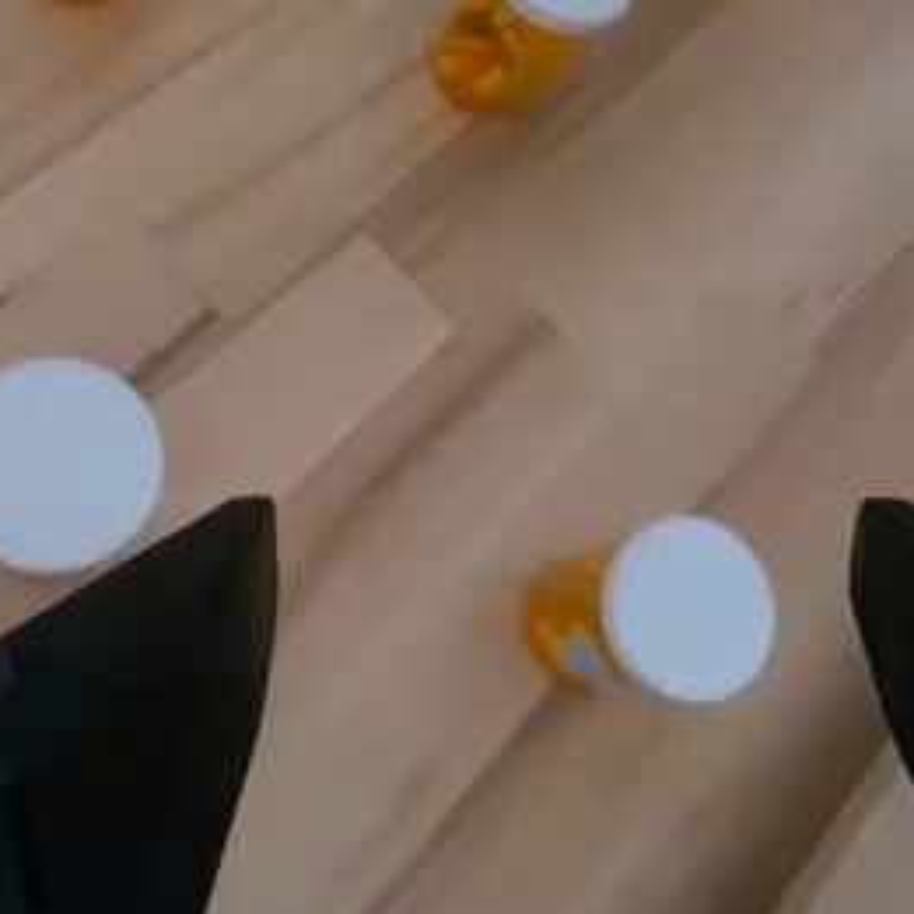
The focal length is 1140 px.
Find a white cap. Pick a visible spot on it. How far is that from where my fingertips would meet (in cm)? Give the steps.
Where the fingertips would meet: pixel (585, 559), depth: about 11.0 cm
White cap: pixel (47, 460), depth: about 23.7 cm
Forward = object depth - fingertip depth = 23.7 - 11.0 = 12.7 cm
Right of the fingertips: about -10.1 cm
Down from the fingertips: about 0.2 cm
Distance = sqrt(forward^2 + right^2 + down^2) = sqrt(12.7^2 + (-10.1)^2 + 0.2^2) = 16.2 cm
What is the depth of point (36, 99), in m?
0.324
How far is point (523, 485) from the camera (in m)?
0.344
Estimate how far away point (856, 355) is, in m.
0.399
